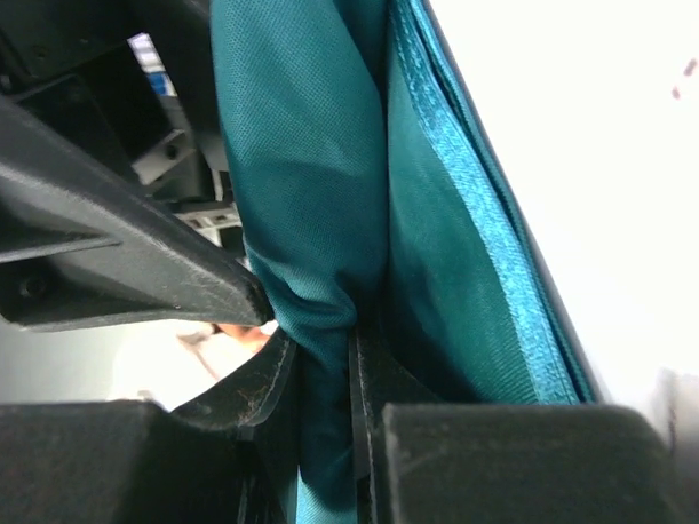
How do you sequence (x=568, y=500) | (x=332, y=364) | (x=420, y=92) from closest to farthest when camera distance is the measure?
(x=568, y=500), (x=420, y=92), (x=332, y=364)

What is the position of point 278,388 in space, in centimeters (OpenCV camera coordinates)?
(-1.3, 2.4, 8.5)

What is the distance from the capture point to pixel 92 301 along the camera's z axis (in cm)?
12.0

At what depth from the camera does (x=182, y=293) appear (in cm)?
10.1

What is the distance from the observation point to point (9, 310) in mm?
120

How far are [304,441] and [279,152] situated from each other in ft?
0.237

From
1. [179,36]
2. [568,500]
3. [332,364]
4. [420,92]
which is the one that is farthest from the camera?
[179,36]

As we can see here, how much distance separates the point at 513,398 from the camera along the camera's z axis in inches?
3.14

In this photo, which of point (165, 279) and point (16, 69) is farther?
point (16, 69)

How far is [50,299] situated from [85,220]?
0.044 meters

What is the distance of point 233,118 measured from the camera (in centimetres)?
9.9

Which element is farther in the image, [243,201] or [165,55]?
[165,55]

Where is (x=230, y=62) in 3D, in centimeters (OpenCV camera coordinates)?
(-2.5, -4.3, 9.5)

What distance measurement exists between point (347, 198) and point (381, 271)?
2.4 cm

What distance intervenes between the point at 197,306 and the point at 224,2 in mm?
65

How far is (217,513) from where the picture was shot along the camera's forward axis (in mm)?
55

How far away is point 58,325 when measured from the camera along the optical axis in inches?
4.70

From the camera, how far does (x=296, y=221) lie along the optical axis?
0.352ft

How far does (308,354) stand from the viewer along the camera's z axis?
11.4 centimetres

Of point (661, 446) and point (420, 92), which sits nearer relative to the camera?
point (661, 446)

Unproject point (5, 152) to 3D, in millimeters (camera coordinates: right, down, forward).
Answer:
(-68, -21, 87)

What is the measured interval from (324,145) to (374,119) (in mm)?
14

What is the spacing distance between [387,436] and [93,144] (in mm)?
145
